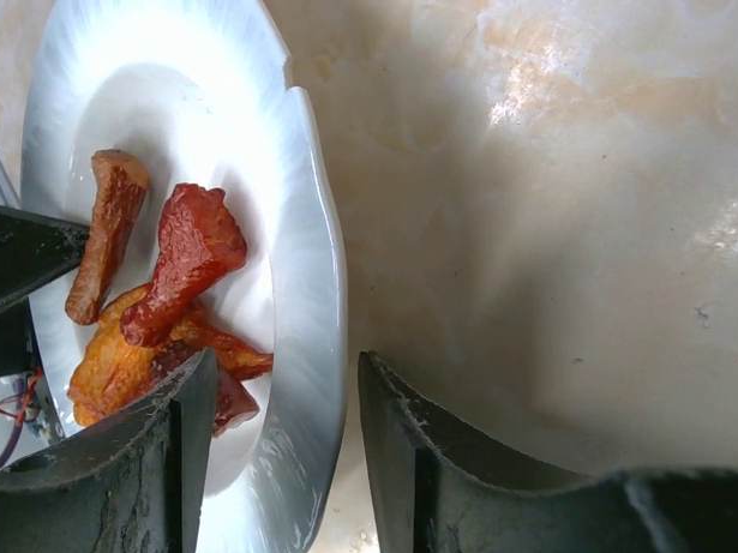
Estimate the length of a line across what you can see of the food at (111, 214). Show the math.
Actual size: about 6.8 cm
Opposite edges: (92, 321), (123, 153)
Size in pixels = sqrt((123 - 92)^2 + (321 - 153)^2) = 171 px
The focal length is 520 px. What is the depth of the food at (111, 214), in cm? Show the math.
Distance from the camera = focal length * actual size / size in pixels = 520 * 6.8 / 171 = 20.7 cm
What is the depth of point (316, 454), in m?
0.110
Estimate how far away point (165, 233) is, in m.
0.167
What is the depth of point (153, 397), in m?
0.106
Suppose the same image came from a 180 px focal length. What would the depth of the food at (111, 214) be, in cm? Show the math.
Distance from the camera = focal length * actual size / size in pixels = 180 * 6.8 / 171 = 7.2 cm
